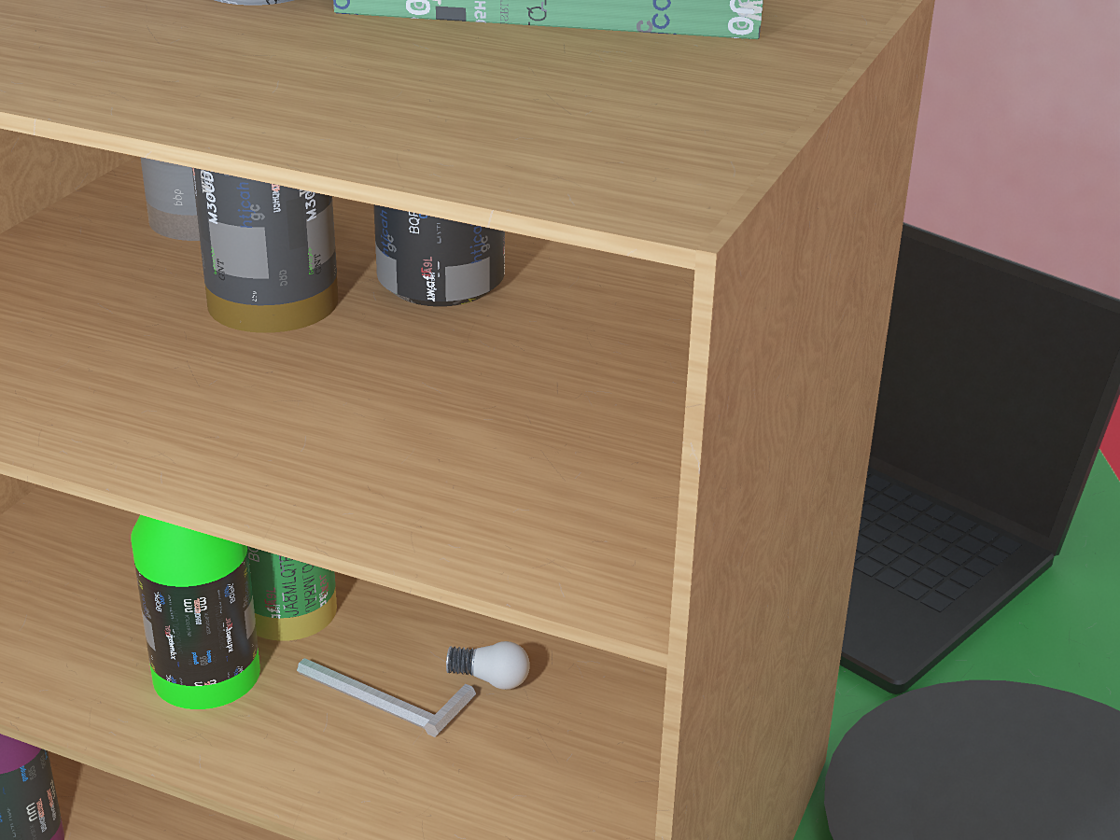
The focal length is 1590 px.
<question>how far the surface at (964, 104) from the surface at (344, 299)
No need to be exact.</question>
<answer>Approx. 263 centimetres</answer>
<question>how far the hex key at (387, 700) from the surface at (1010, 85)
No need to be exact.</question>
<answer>Approx. 267 centimetres</answer>
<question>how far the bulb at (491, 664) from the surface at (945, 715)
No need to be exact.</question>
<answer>Approx. 37 centimetres</answer>
